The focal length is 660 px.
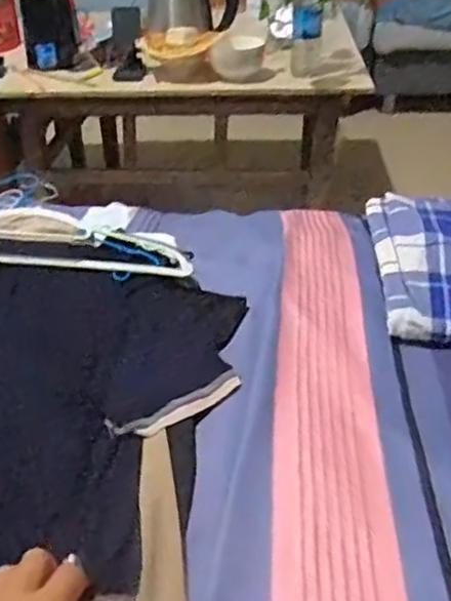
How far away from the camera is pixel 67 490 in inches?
21.78

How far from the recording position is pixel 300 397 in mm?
680

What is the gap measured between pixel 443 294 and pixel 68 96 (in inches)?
39.11

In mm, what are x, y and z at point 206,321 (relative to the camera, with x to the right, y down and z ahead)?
(-23, 25, 778)

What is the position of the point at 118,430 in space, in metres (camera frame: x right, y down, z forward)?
(-0.101, 0.122, 0.615)

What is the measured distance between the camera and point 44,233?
83.3cm

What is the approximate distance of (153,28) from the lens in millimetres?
1593

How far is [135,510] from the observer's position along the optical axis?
1.768ft

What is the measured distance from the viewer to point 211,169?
1.627 metres

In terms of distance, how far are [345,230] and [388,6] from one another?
193.8cm

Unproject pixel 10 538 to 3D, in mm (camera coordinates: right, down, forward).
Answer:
(-171, 190, 518)

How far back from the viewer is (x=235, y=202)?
5.491ft

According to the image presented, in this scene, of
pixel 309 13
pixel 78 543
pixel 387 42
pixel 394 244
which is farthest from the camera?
pixel 387 42

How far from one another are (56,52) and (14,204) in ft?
2.410

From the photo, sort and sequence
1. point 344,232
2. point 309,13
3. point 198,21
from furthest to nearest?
point 198,21 → point 309,13 → point 344,232

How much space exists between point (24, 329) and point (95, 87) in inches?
35.14

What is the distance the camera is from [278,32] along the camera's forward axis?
5.417 ft

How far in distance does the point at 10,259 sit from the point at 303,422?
1.315 ft

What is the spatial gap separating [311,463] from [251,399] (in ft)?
0.315

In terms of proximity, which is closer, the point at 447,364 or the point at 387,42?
the point at 447,364

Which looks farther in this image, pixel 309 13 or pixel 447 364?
pixel 309 13

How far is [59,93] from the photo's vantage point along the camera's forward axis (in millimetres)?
1453

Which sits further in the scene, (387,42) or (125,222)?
(387,42)
